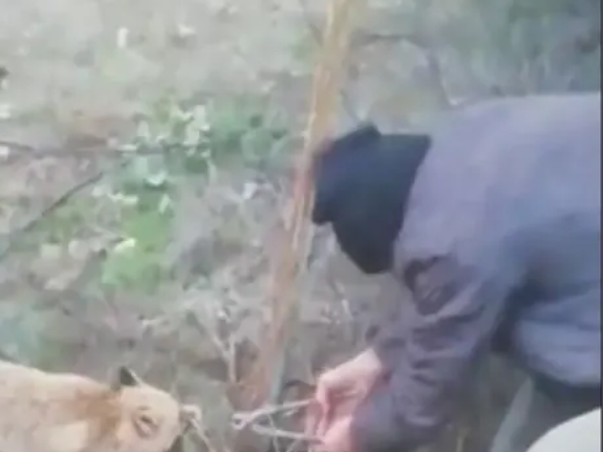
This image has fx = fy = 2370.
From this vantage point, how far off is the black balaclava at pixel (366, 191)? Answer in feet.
It's 12.6 feet away.
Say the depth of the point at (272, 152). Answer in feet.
The camera is 13.7 feet from the point at (272, 152).
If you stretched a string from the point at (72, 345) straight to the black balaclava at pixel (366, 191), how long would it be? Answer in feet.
Close to 2.5 feet.
